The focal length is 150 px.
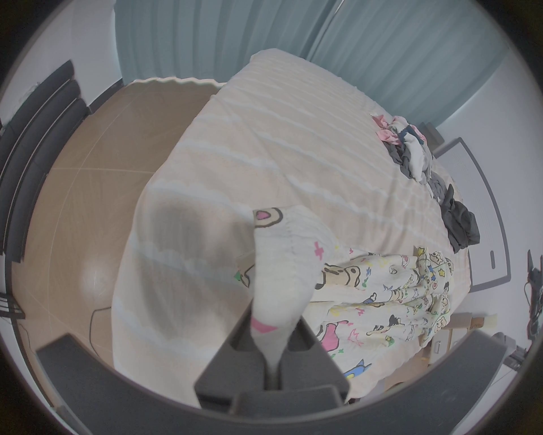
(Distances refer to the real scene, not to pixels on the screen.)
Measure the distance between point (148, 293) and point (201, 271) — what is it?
60 mm

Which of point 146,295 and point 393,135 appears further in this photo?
point 393,135

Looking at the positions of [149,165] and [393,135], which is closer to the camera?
[393,135]

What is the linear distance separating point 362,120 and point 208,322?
69.1 cm

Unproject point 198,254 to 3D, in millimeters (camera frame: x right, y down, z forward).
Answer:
(-71, 36, 133)

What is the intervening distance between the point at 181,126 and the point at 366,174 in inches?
37.67

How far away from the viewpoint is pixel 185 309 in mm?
110

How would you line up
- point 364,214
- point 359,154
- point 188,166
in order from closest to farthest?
point 188,166
point 364,214
point 359,154

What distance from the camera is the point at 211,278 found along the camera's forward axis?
128 mm

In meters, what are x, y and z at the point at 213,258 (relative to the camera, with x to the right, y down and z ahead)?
(-0.057, 0.040, 0.135)

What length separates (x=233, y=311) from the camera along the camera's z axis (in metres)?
0.122

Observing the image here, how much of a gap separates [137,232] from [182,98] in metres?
1.227

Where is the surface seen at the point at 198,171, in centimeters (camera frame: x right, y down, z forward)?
(-9.1, -5.7, 16.7)

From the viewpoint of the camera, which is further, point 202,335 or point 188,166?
point 188,166

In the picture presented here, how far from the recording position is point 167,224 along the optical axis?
5.32 inches

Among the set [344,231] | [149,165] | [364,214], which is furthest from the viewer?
[149,165]

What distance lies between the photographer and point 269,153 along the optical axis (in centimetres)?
21.0

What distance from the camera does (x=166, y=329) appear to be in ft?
0.320

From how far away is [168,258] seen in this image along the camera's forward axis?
0.123 m

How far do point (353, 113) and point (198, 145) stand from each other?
21.91 inches

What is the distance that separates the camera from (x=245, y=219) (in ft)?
0.529

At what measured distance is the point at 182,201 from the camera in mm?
148

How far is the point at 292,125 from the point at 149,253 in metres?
0.311
